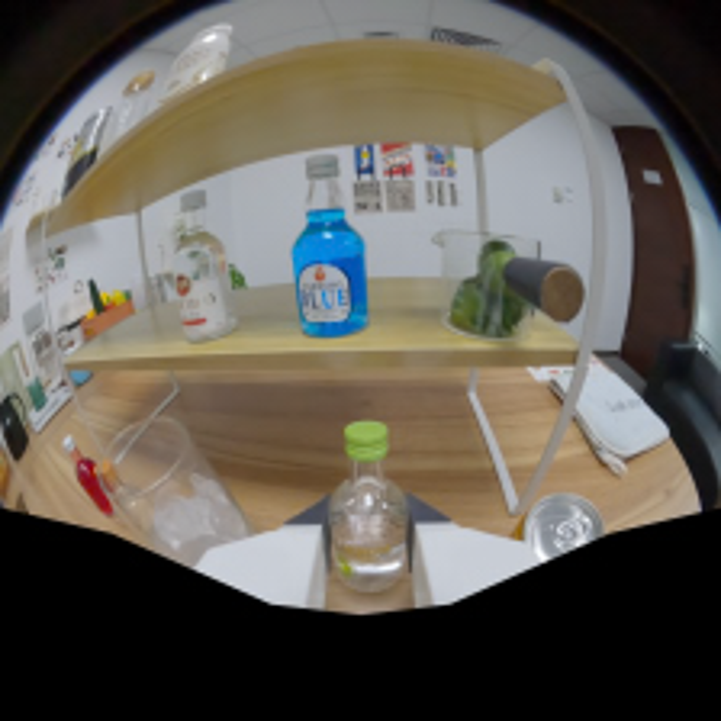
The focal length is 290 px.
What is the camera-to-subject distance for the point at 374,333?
15.1 cm

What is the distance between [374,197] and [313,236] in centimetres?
182.6

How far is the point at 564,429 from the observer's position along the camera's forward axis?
0.461 ft

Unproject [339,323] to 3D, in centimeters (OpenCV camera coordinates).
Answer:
(-1.1, -2.0, 14.3)

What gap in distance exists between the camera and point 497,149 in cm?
135.4

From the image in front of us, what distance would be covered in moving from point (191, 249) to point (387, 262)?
5.977 feet

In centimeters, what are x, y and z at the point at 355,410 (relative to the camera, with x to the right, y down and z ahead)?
(-0.6, 6.1, 35.4)

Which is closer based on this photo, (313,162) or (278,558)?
(278,558)

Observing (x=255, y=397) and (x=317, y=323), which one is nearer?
(x=317, y=323)

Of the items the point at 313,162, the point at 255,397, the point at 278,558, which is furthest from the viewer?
the point at 255,397

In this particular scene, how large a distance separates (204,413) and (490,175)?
6.856ft

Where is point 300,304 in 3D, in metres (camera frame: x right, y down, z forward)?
(-0.032, -0.031, 0.146)

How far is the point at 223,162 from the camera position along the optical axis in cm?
21.3

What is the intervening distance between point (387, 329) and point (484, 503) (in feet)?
0.60

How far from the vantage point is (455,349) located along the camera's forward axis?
128 millimetres

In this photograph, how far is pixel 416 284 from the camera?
26.5cm

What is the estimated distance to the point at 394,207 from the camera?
1653 millimetres

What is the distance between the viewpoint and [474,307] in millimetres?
130

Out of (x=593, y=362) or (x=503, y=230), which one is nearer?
(x=593, y=362)

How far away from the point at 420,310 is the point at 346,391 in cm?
23.2

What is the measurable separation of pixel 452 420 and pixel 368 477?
24.1 centimetres

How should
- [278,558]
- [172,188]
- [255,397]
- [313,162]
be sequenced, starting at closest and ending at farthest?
[278,558], [313,162], [172,188], [255,397]

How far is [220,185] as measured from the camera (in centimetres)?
149.6
